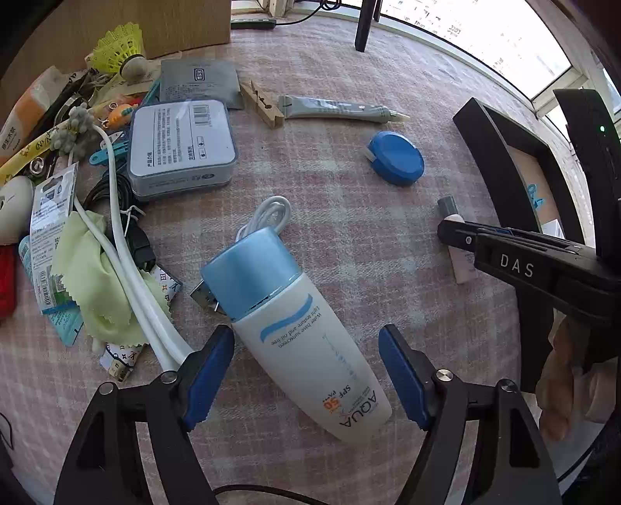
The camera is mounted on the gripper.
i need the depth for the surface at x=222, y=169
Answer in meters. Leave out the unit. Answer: 0.125
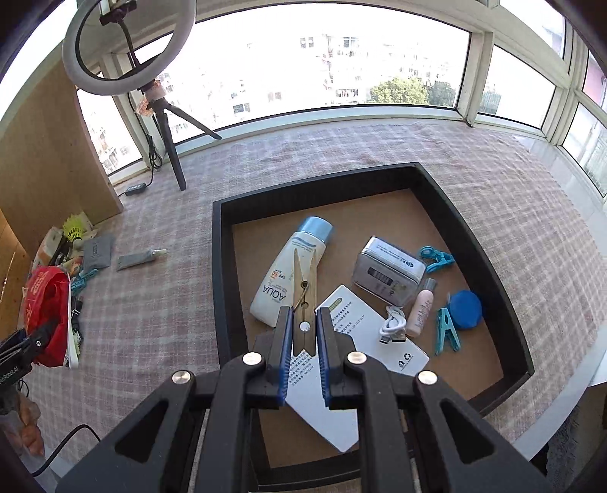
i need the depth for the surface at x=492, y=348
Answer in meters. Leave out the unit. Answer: 0.202
